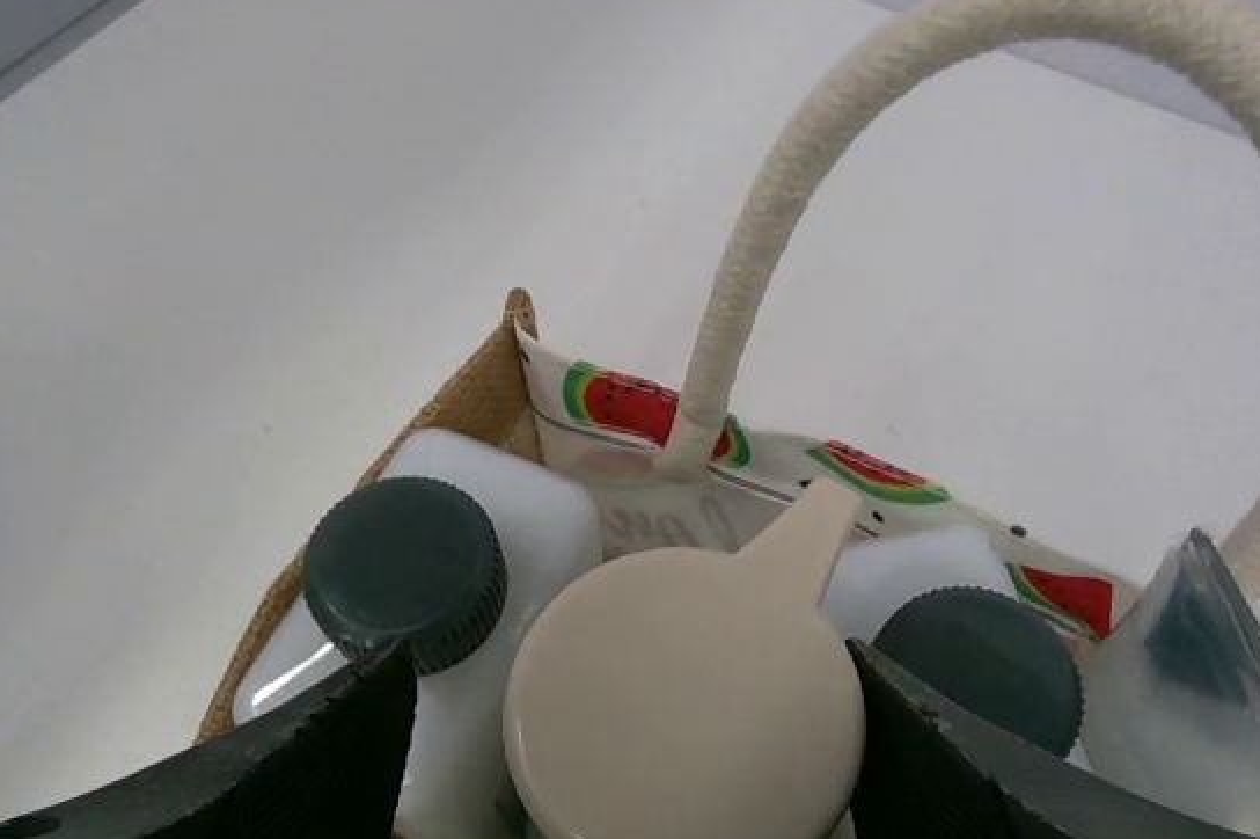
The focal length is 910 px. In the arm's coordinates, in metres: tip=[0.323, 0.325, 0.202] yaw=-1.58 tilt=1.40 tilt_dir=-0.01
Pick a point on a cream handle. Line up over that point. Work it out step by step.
Cream handle: pixel (1177, 19)
Where the gripper would land: (621, 659)
Error right in the image ≈ 0.068 m
Error up in the image ≈ 0.049 m
Image right, in the arm's axes = (cos(yaw), sin(yaw)) = (cos(-1.58), sin(-1.58)) = (-0.009, -1.000)
Image up, in the arm's axes = (-sin(yaw), cos(yaw)) = (1.000, -0.009)
Move = error right · image right + error up · image up = 0.068 · (-0.009, -1.000) + 0.049 · (1.000, -0.009) = (0.048, -0.068) m
Target = tip + move = (0.323, 0.325) + (0.048, -0.068) = (0.371, 0.257) m
Distance to move = √(0.048² + (-0.068)²) = 0.083 m
Lined up before moving (within 0.02 m)? 0.083 ≥ 0.02, so no
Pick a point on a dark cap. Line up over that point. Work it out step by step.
Dark cap: pixel (404, 562)
Where the gripper would land: (621, 659)
Error right in the image ≈ -0.038 m
Error up in the image ≈ 0.019 m
Image right, in the arm's axes = (cos(yaw), sin(yaw)) = (cos(-1.58), sin(-1.58)) = (-0.009, -1.000)
Image up, in the arm's axes = (-sin(yaw), cos(yaw)) = (1.000, -0.009)
Move = error right · image right + error up · image up = -0.038 · (-0.009, -1.000) + 0.019 · (1.000, -0.009) = (0.019, 0.038) m
Target = tip + move = (0.323, 0.325) + (0.019, 0.038) = (0.342, 0.363) m
Distance to move = √(0.019² + 0.038²) = 0.042 m
Lined up before moving (within 0.02 m)? 0.042 ≥ 0.02, so no
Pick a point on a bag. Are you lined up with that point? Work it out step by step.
Bag: pixel (677, 471)
Where the gripper would land: (621, 659)
Error right in the image ≈ 0.011 m
Error up in the image ≈ 0.066 m
Image right, in the arm's axes = (cos(yaw), sin(yaw)) = (cos(-1.58), sin(-1.58)) = (-0.009, -1.000)
Image up, in the arm's axes = (-sin(yaw), cos(yaw)) = (1.000, -0.009)
Move = error right · image right + error up · image up = 0.011 · (-0.009, -1.000) + 0.066 · (1.000, -0.009) = (0.066, -0.012) m
Target = tip + move = (0.323, 0.325) + (0.066, -0.012) = (0.389, 0.313) m
Distance to move = √(0.066² + (-0.012)²) = 0.067 m
Lined up (within 0.02 m)? 0.067 ≥ 0.02, so no
